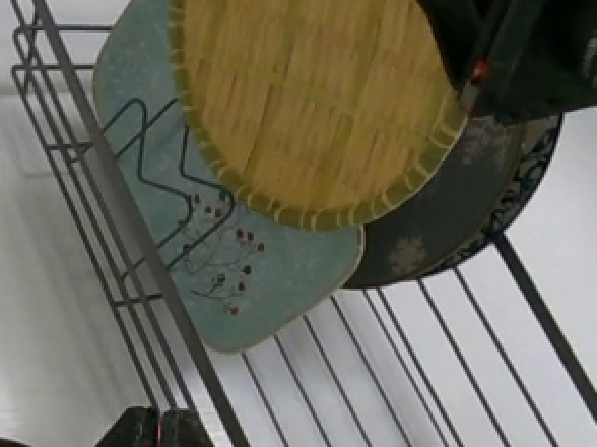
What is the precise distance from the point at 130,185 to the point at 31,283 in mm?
87

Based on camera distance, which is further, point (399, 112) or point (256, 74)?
point (256, 74)

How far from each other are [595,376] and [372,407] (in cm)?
25.8

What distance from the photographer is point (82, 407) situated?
41.5 cm

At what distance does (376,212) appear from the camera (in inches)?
14.65

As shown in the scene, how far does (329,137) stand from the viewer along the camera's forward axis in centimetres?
38.4

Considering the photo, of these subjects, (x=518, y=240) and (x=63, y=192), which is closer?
(x=63, y=192)

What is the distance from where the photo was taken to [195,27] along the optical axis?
42.4 cm

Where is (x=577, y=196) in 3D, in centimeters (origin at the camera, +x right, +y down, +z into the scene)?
(27.4, -2.4, 84.4)

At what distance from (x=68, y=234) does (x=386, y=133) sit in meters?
0.212

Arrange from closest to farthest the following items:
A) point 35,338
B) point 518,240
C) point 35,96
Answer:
point 35,338 < point 35,96 < point 518,240

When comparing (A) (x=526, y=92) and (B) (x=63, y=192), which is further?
(B) (x=63, y=192)

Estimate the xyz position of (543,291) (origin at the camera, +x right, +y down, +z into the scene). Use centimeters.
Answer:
(21.0, 6.1, 72.0)

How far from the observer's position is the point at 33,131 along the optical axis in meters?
0.501

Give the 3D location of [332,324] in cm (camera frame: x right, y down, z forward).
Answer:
(2.2, 7.0, 55.4)

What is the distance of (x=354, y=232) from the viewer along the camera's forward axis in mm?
383

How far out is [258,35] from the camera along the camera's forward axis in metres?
0.403

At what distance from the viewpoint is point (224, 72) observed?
41.6 centimetres

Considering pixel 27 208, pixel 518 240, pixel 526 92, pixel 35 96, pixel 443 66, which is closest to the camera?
pixel 526 92

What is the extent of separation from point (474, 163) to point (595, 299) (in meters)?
0.358

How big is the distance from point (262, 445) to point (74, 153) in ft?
0.727

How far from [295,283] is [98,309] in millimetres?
126

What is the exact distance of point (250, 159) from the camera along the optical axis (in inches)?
16.07
